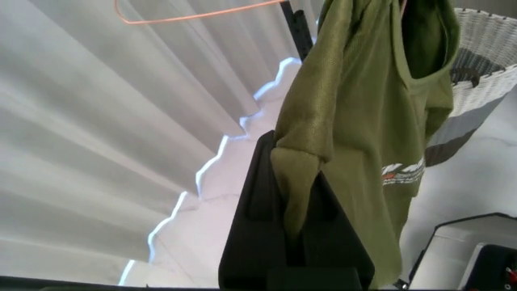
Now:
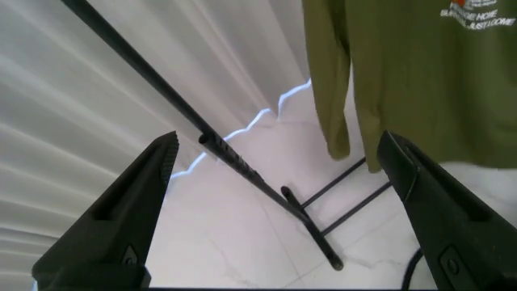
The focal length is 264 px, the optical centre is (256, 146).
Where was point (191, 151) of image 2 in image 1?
[117, 263]
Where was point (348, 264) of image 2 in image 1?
out of view
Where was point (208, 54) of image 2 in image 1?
[102, 165]
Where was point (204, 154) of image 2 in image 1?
[133, 260]
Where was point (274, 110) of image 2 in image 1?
[193, 190]
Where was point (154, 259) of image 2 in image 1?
out of view
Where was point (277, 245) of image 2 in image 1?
out of view
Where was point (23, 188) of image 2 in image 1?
out of view
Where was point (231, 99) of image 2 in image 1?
[144, 196]
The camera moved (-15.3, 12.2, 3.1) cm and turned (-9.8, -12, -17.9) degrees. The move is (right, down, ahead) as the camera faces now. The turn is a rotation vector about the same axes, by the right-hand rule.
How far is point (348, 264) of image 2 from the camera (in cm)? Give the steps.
In image 1: out of view, so can't triangulate
Depth by eye ≈ 96.3 cm
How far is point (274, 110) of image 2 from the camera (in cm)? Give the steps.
In image 1: (193, 190)
Lens distortion: small
With the camera's turn undone = (193, 190) rotated by (9.8, 12, 17.9) degrees = (246, 132)
Disparity in x = 246 − 274 = -28 px
Pixels from centre = 246 − 256 = -10 px
Depth = (focal length × move right − pixels from centre × move ahead) / disparity = (264 × (-15.3) − (-10) × 3.1) / (-28) = (-4039.2 − (-31)) / (-28) = -4008.2 / (-28) = 143.2 cm
